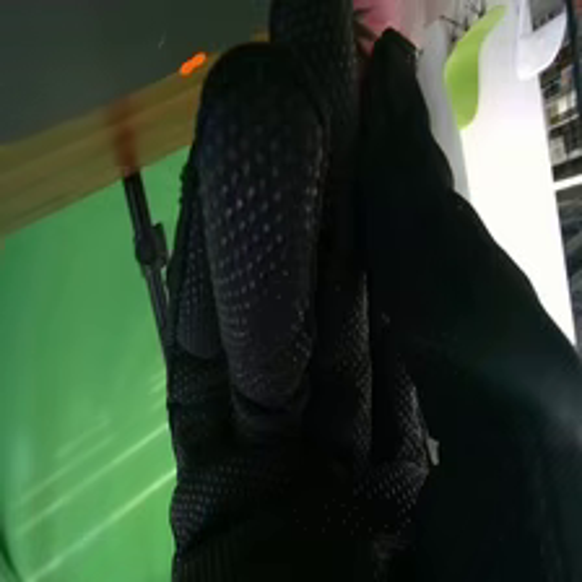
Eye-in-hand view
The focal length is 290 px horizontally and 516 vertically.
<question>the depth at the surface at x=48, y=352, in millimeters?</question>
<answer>The surface at x=48, y=352 sits about 1041 millimeters away.</answer>
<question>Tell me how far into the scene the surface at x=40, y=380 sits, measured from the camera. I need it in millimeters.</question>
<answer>Approximately 1036 millimeters.</answer>
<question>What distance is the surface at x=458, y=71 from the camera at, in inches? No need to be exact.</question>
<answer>Approximately 91 inches.</answer>
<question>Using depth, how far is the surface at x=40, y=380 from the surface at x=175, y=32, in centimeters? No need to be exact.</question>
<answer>My estimate is 120 centimeters.</answer>
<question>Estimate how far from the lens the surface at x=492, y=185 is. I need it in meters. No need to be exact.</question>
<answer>Looks like 2.49 meters.</answer>
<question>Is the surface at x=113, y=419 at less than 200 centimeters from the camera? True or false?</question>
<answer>True.</answer>
